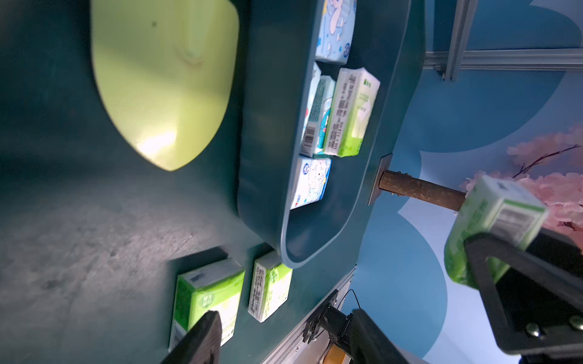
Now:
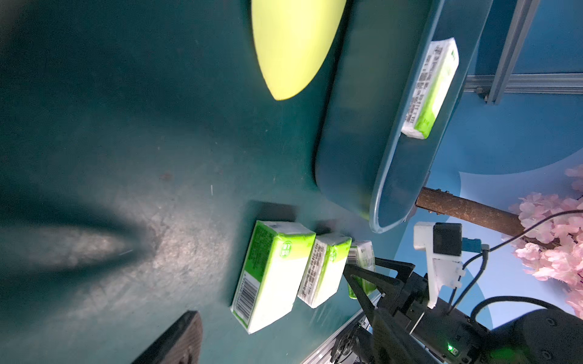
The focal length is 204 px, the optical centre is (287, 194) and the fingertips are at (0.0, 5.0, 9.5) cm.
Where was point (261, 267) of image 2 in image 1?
[185, 318]
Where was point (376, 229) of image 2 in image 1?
[293, 265]
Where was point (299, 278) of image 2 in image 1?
[233, 311]
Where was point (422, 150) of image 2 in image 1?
[355, 165]
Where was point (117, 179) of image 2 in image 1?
out of view
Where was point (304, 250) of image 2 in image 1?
[232, 290]
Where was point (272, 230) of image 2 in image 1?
[190, 286]
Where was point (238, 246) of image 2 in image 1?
[163, 301]
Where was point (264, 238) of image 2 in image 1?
[184, 293]
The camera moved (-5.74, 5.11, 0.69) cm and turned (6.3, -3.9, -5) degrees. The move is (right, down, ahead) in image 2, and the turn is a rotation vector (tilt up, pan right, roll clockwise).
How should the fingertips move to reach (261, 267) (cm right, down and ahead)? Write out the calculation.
Same point in image 1: (185, 318)
Lens distortion: small
With the camera's turn undone = (185, 318) rotated by (-6.3, 3.9, 5) degrees = (183, 336)
Shift in x = 183 − 261 = -78 px
Pixels from centre = 183 − 287 = -104 px
Depth = (focal length × move right − pixels from centre × move ahead) ÷ shift = (204 × (-5.74) − (-104) × 0.69) ÷ (-78) = (-1170.96 − (-71.76)) ÷ (-78) = -1099.2 ÷ (-78) = 14.1 cm
Right of the camera ≈ -1.8 cm
Down from the camera ≈ 4.7 cm
From the fingertips = (right, down, depth) − fingertips = (-1.8, 4.7, 14.1) − (0.0, 5.0, 9.5) = (-1.8, -0.3, 4.6) cm
If I closed now, would that point be between the fingertips? no
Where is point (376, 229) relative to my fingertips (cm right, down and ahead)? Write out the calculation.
Same point in image 1: (293, 265)
Lens distortion: small
With the camera's turn undone = (293, 265) rotated by (-6.3, 3.9, 5) degrees = (300, 292)
Shift in x = 300 − 376 = -76 px
Pixels from centre = 300 − 287 = 13 px
Depth = (focal length × move right − pixels from centre × move ahead) ÷ shift = (204 × (-5.74) − 13 × 0.69) ÷ (-76) = (-1170.96 − 8.97) ÷ (-76) = -1179.93 ÷ (-76) = 15.5 cm
Right of the camera ≈ 6.7 cm
Down from the camera ≈ 2.5 cm
From the fingertips = (right, down, depth) − fingertips = (6.7, 2.5, 15.5) − (0.0, 5.0, 9.5) = (6.7, -2.5, 6.0) cm
If I closed now, would that point be between the fingertips? no
